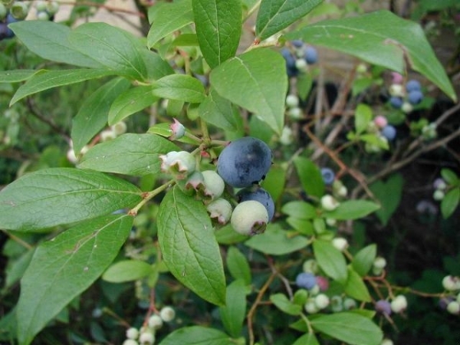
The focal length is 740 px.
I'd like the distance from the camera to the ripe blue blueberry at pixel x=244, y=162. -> about 21.0cm
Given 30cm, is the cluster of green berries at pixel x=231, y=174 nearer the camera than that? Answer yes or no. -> yes
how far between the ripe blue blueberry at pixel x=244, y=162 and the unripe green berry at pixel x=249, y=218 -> about 1.6cm
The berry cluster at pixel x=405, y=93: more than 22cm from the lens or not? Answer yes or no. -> yes
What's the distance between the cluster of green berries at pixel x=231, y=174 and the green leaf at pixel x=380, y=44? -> about 5.4cm
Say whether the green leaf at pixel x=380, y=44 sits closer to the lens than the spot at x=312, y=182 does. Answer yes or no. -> yes
